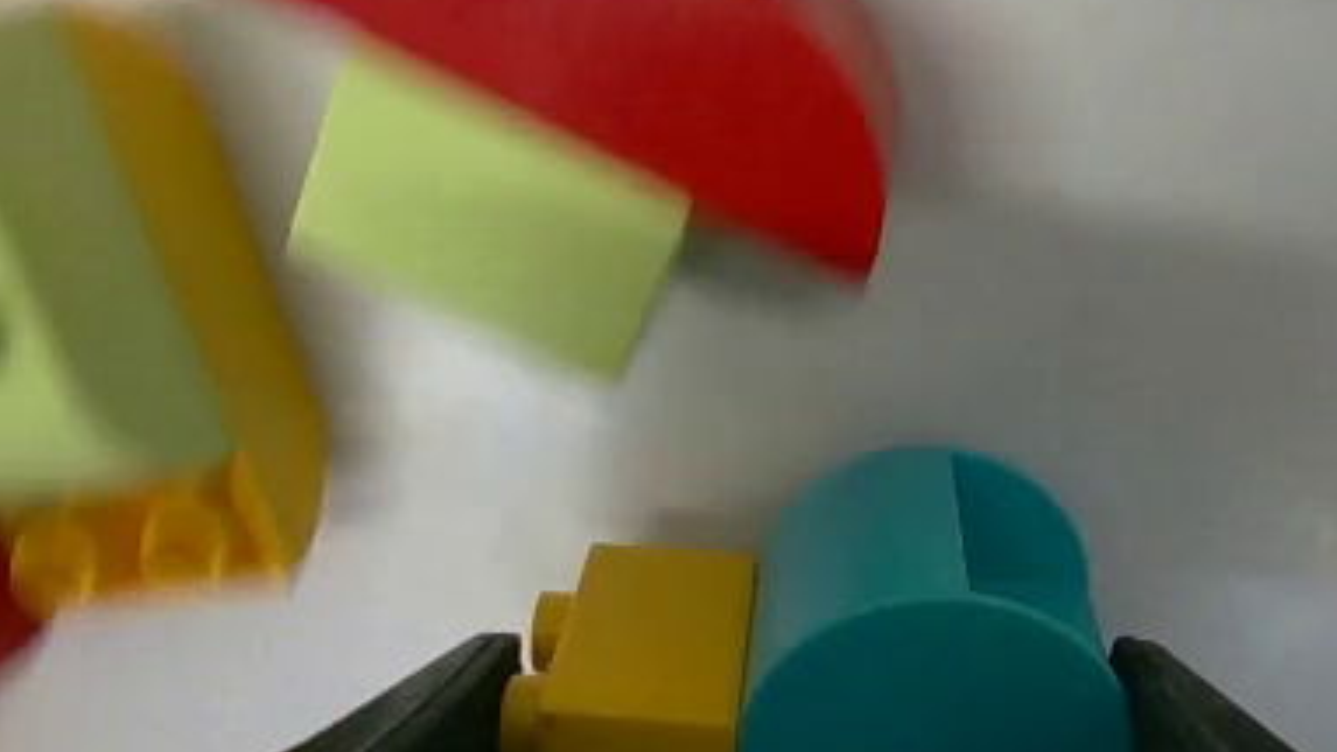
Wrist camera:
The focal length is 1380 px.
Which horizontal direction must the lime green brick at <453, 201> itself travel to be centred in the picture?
Right
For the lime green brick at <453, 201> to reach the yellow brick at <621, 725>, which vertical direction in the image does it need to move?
Down
